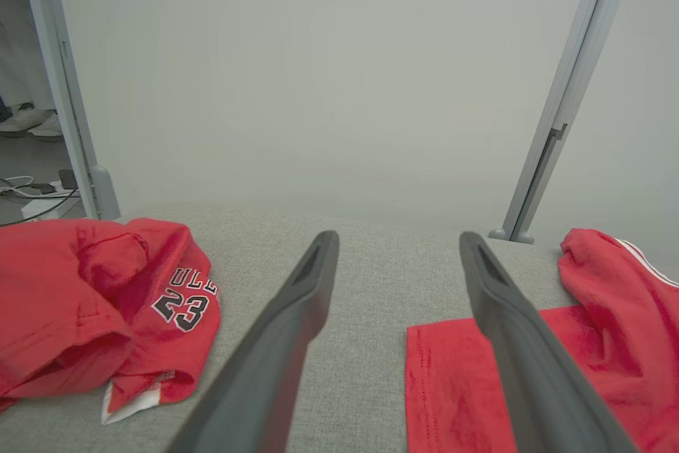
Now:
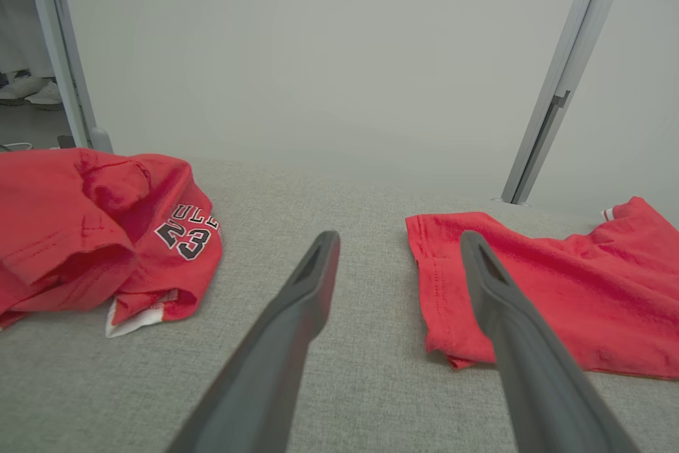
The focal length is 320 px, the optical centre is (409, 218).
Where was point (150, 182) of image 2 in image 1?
[147, 253]
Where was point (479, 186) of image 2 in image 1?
[479, 218]
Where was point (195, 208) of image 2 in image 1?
[194, 272]
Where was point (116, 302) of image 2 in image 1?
[112, 385]
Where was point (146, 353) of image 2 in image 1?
[142, 441]
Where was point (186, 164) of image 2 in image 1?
[185, 228]
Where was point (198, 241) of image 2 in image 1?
[196, 310]
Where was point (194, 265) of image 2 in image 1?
[192, 338]
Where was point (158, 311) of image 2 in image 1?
[155, 393]
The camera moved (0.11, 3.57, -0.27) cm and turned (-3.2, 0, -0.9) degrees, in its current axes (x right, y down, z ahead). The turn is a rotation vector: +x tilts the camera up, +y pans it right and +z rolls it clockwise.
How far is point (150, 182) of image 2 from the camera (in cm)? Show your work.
Match in image 1: (147, 253)
Lens distortion: too large to triangulate
Depth ≈ 22.7 cm
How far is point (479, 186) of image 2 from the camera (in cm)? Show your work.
Match in image 1: (479, 218)
Lens distortion: small
Without the rotation = (479, 218) rotated by (3.2, 0, 0.9) degrees = (479, 201)
Shift in y = 201 − 186 = 15 px
Pixels from centre = 201 − 218 = -17 px
Depth = (focal length × move down − pixels from centre × move ahead) / shift = (320 × 3.57 − (-17) × (-0.27)) / 15 = (1142.4 − 4.59) / 15 = 1137.81 / 15 = 75.9 cm
